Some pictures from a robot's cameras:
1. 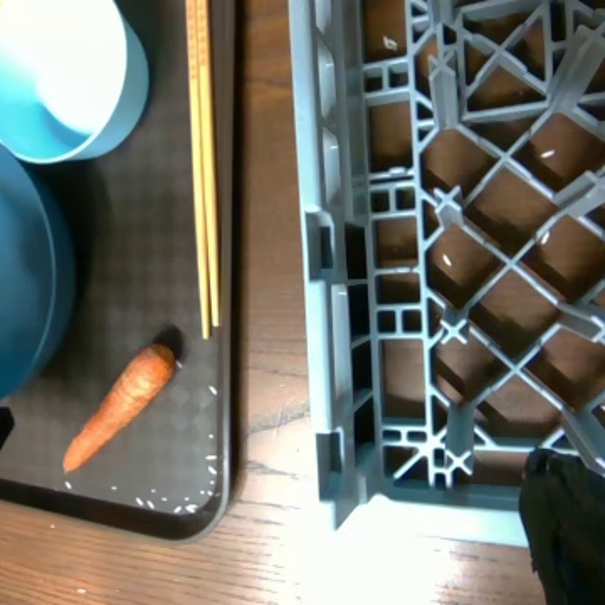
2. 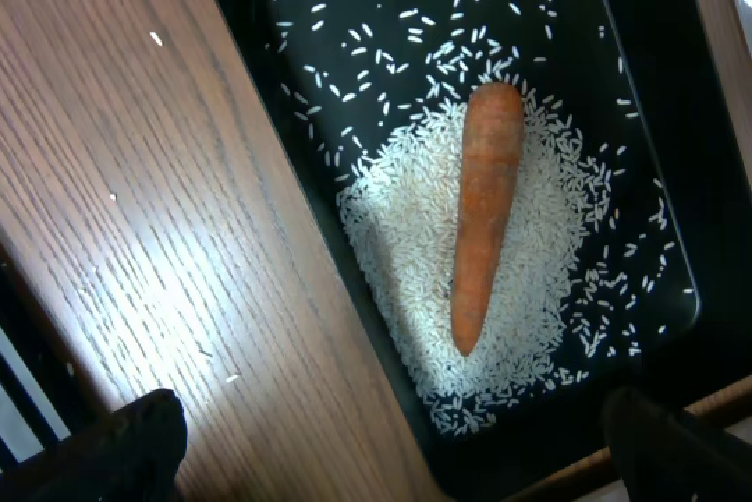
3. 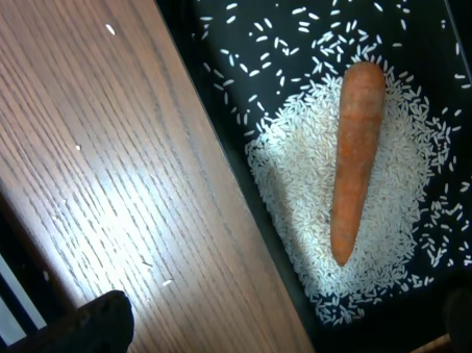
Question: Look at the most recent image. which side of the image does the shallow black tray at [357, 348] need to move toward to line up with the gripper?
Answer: Left

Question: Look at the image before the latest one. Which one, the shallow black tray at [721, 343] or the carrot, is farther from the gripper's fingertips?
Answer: The shallow black tray

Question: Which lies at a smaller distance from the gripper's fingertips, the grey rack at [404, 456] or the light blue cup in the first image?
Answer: The grey rack

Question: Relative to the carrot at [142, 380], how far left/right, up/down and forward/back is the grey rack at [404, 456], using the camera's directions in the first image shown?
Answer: 6.2 in to the right, 1.5 in down, 1.6 in back

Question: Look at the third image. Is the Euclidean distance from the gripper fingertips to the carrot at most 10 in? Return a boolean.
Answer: True

